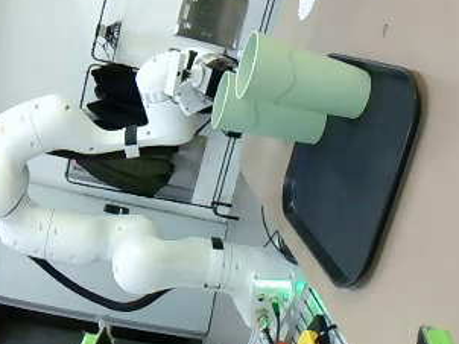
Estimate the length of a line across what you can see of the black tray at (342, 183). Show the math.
Real size ~ 26.5 cm
Edge pixels: (317, 259), (381, 64)
Size in pixels = sqrt((381 - 317)**2 + (259 - 64)**2) = 205 px
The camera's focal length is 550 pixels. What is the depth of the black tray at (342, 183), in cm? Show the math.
Distance from the camera = focal length * real size / size in pixels = 550 * 26.5 / 205 = 71.1 cm
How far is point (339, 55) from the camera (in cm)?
77.4
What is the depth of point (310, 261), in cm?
75.9
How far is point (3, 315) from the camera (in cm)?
452.7
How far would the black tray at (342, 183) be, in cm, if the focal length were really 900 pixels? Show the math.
Distance from the camera = focal length * real size / size in pixels = 900 * 26.5 / 205 = 116.3 cm
